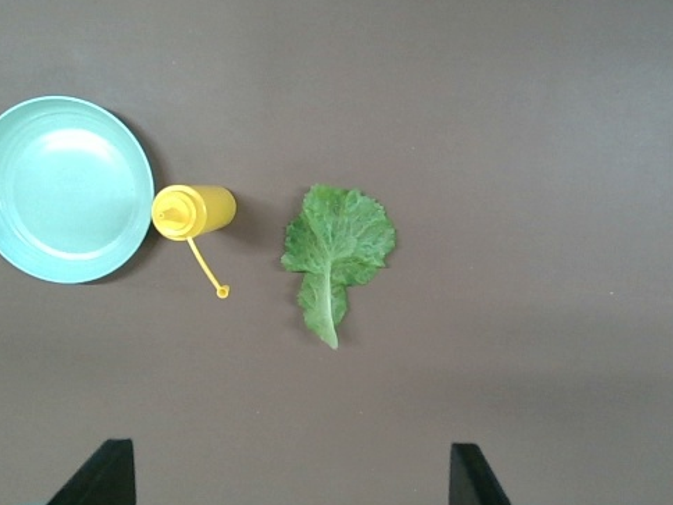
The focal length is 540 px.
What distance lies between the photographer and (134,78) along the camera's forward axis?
578 millimetres

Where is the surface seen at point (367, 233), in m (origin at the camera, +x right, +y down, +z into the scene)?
(0.034, -0.021, 0.589)

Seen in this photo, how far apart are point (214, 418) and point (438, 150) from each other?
400mm

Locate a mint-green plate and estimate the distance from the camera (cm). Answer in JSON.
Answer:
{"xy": [60, 189], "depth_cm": 58.8}

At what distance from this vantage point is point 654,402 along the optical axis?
0.621 m

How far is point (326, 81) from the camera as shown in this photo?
0.576 meters

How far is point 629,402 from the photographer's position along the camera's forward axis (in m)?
0.622

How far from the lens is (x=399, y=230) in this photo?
1.963 feet

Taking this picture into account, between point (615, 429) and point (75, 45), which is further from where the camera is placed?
point (615, 429)

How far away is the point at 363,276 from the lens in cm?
60.2

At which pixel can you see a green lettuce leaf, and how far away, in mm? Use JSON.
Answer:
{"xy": [337, 251], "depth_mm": 582}

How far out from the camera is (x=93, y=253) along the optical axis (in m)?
0.594

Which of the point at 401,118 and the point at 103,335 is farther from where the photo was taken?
the point at 103,335

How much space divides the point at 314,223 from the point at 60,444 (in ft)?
1.345

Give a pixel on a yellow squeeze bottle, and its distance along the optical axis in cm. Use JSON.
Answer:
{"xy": [193, 212], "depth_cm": 44.7}

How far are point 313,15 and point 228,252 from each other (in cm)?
26.9

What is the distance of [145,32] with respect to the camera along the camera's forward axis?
1.874 ft

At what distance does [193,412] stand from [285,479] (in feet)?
0.447

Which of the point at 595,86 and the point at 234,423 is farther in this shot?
the point at 234,423

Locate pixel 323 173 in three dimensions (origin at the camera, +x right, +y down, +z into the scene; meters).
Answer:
(-0.015, -0.087, 0.591)
